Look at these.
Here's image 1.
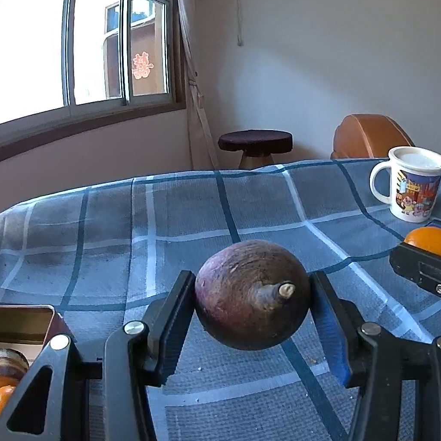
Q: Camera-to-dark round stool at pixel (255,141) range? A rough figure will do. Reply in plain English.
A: I'd estimate 2013 mm.
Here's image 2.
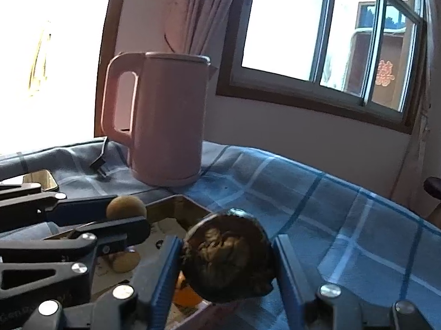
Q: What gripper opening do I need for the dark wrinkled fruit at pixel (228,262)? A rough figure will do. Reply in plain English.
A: roughly 39 mm
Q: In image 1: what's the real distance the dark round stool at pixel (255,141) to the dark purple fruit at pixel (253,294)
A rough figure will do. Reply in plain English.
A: roughly 1997 mm
